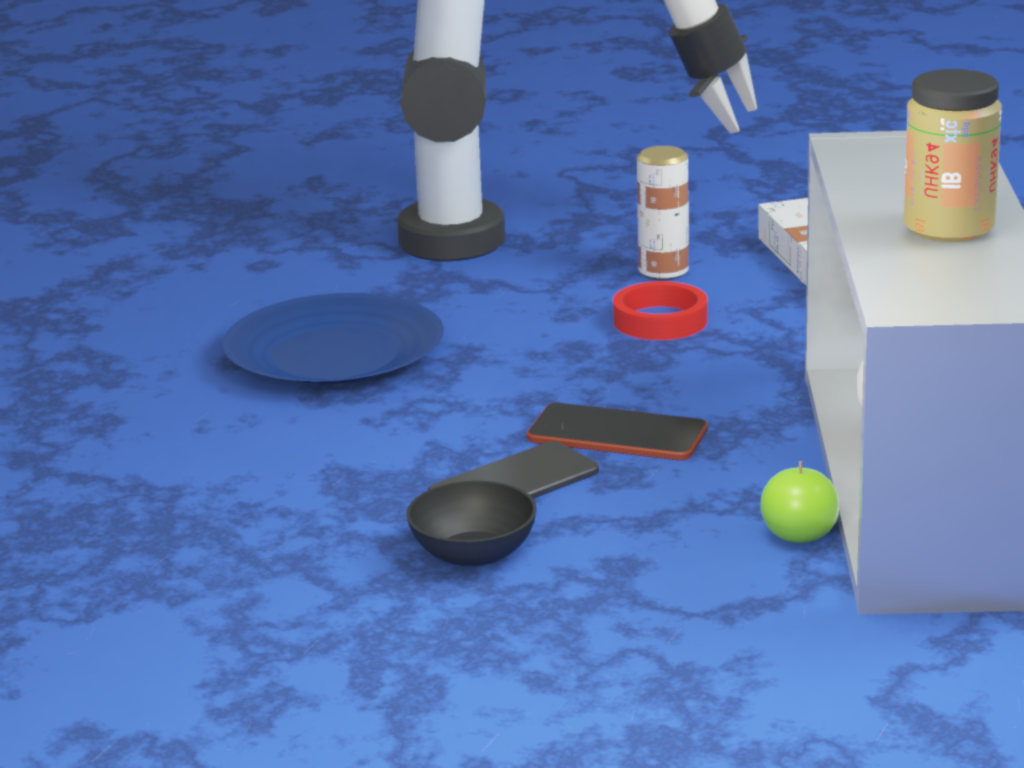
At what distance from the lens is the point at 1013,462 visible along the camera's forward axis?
68.05 inches

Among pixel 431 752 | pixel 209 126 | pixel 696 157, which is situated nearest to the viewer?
pixel 431 752

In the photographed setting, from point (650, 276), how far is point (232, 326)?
44.7 cm

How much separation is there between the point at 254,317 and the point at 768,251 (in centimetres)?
56.8

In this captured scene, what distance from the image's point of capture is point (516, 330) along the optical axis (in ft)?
7.602

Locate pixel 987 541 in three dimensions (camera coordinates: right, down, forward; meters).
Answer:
(0.364, 0.120, 1.757)

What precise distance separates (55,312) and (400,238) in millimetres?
383

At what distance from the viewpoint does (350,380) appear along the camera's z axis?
86.93 inches

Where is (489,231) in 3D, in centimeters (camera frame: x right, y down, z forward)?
(-2.4, -16.6, 249.7)

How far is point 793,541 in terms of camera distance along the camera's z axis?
1.881 metres

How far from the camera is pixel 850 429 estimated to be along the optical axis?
205.0 centimetres

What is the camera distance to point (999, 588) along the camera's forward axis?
1.774 metres

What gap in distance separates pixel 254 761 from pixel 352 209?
112.6 centimetres

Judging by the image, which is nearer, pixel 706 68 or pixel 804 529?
pixel 804 529

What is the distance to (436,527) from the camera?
1.916 m

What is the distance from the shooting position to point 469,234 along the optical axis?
2483mm

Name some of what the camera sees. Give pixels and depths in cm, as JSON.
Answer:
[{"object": "plate", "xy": [333, 337], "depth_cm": 230.8}]

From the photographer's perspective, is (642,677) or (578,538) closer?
(642,677)
